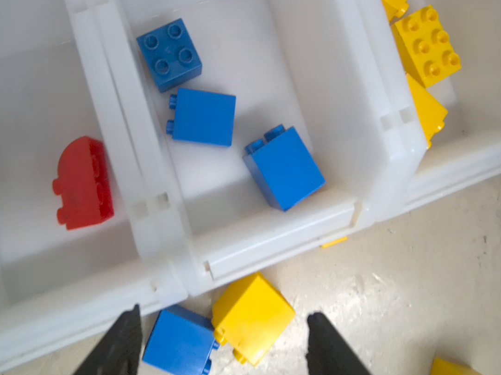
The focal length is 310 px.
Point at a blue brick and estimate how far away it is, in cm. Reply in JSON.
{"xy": [168, 48], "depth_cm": 19.5}
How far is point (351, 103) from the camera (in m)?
0.16
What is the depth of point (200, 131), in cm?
19.8
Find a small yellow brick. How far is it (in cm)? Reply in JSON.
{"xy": [430, 60], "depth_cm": 21.6}
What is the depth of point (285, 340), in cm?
21.6
